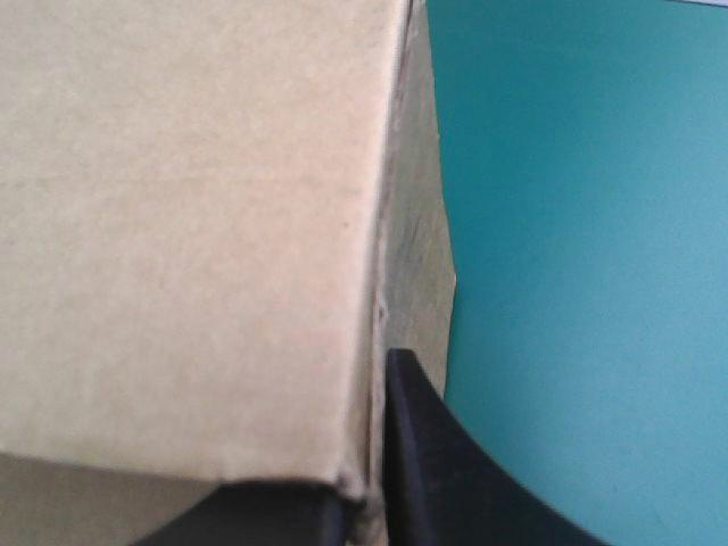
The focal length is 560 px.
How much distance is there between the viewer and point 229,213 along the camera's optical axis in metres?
0.098

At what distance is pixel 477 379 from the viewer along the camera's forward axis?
0.255 m

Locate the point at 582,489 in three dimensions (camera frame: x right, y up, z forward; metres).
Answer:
(0.087, -0.096, 0.223)

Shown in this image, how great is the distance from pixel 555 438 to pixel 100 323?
0.200 m

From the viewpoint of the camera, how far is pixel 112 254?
97 millimetres

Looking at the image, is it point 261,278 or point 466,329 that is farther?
point 466,329

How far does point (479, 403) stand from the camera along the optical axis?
249mm

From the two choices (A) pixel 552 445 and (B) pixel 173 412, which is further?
(A) pixel 552 445

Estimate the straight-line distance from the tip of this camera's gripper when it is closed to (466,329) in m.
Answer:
0.152

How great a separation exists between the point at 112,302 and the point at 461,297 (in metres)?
0.205

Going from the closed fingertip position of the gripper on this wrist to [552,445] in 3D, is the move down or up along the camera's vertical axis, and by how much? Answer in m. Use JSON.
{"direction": "down", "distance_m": 0.050}

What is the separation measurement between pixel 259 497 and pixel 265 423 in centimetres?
1.2

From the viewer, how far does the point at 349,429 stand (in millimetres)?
80

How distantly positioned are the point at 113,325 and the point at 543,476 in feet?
0.644

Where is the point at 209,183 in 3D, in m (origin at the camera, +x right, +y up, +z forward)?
(-0.028, 0.011, 0.102)

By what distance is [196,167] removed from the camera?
0.104 m

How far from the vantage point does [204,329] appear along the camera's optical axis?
0.087 metres

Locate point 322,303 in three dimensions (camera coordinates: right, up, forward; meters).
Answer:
(-0.006, -0.009, 0.088)

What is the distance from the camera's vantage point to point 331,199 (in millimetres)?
97

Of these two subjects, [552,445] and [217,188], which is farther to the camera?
[552,445]

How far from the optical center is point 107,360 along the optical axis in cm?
8.7

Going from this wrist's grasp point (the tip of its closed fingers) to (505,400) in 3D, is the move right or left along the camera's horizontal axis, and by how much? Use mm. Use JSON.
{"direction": "right", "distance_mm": 61}

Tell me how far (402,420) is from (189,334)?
0.036 metres

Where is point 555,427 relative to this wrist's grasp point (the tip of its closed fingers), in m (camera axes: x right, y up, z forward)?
(0.079, -0.043, 0.114)

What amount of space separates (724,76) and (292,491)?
1.021ft
